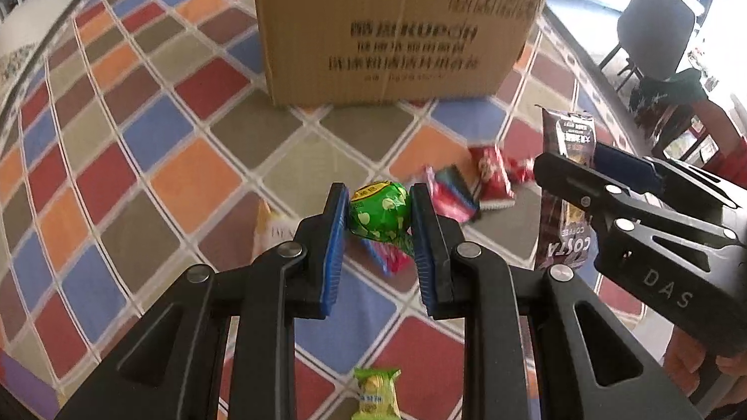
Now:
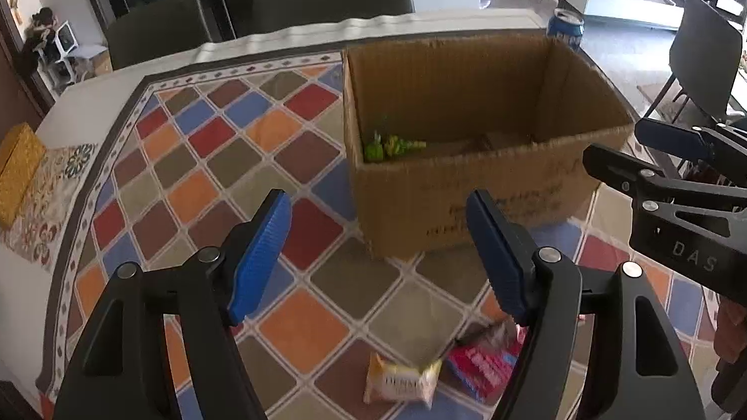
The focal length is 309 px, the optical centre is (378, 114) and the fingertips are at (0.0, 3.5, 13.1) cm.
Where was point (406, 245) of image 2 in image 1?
[309, 85]
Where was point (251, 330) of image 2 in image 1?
[143, 184]
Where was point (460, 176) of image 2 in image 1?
out of view
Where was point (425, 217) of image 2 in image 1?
[326, 37]
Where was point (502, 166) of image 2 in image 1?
out of view
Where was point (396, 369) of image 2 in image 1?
[283, 217]
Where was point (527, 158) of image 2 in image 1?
out of view
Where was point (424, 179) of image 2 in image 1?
out of view
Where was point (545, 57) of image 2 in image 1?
out of view
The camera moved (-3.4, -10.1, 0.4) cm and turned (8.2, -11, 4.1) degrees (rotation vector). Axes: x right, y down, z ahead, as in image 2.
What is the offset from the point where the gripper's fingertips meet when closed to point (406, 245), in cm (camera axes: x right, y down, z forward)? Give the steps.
In image 1: (309, 85)
Lens distortion: too large to triangulate
Depth: about 25.5 cm
Right of the camera: about 2.5 cm
Down from the camera: about 11.6 cm
From the fingertips = (right, down, depth) - fingertips = (2.5, 11.6, 25.5) - (0.0, 3.5, 13.1) = (2.5, 8.1, 12.4) cm
Would the fingertips close on that exact spot? no
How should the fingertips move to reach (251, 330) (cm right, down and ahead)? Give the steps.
In image 1: (143, 184)
Lens distortion: too large to triangulate
Depth: about 22.2 cm
Right of the camera: about -12.0 cm
Down from the camera: about 20.6 cm
From the fingertips = (right, down, depth) - fingertips = (-12.0, 20.6, 22.2) - (0.0, 3.5, 13.1) = (-12.0, 17.1, 9.1) cm
Would the fingertips close on that exact spot? no
